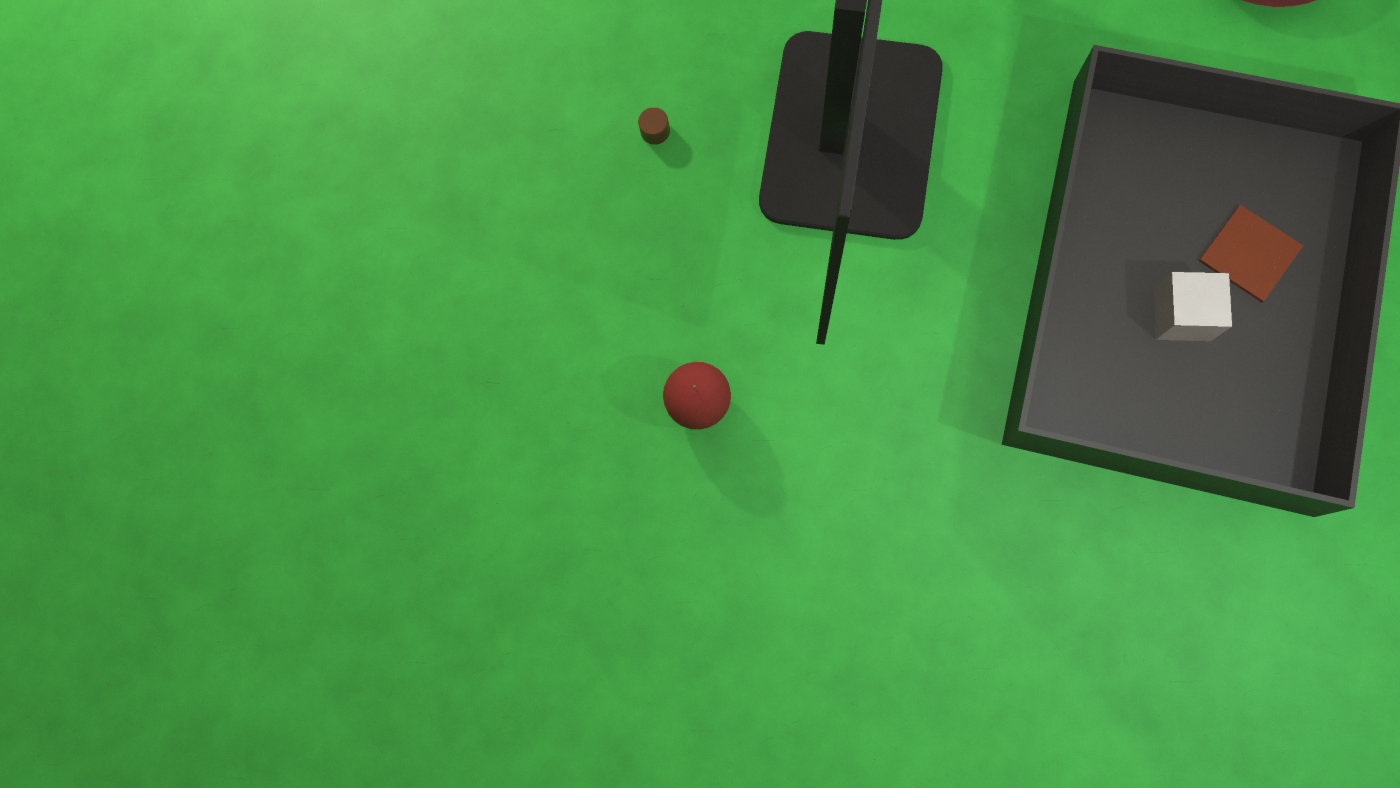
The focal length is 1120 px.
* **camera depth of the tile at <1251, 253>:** 1.12 metres
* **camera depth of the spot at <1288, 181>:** 1.14 metres
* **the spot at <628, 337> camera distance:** 1.15 metres
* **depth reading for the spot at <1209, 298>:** 1.06 metres
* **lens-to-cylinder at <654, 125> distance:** 1.17 metres
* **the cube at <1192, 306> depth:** 1.06 metres
